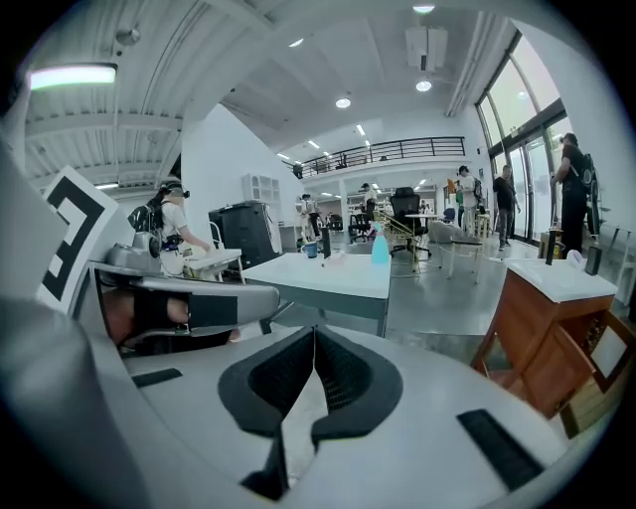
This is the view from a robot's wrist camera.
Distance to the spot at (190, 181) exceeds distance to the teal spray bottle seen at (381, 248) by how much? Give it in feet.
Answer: The gap is 2.8 feet.
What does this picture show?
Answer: A wide fisheye view from a gripper shows a bright, high-ceilinged hall with tables, chairs and several people.
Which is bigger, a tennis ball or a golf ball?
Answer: A tennis ball
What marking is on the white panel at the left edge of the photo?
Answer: It has a bold black blocky pattern, like a printed marker.
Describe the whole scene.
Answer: A light-coloured gripper with dark jaws fills the front of the view, inside a large white hall with tables and chairs. Several people are spread around the room, some wearing backpacks, and there are tall windows on the right. A railing runs along an upper level at the back.
